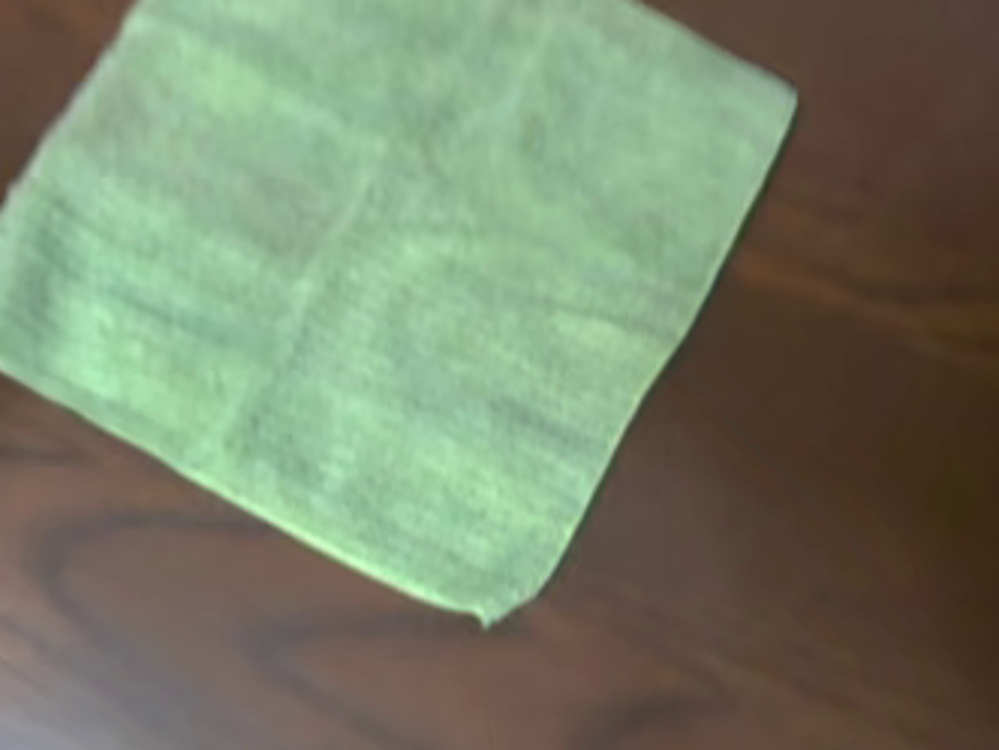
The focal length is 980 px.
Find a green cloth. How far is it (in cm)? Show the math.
Pixel: (341, 260)
Opposite edges: (97, 63), (654, 374)
Size in the image = √((654 - 97)² + (374 - 63)²) = 638 px
True size ≈ 29.0 cm
Distance = focal length × true size / size in the image = 980 × 29.0 / 638 = 44.5 cm
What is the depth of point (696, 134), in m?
0.445
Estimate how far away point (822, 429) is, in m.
0.418
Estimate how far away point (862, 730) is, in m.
0.391
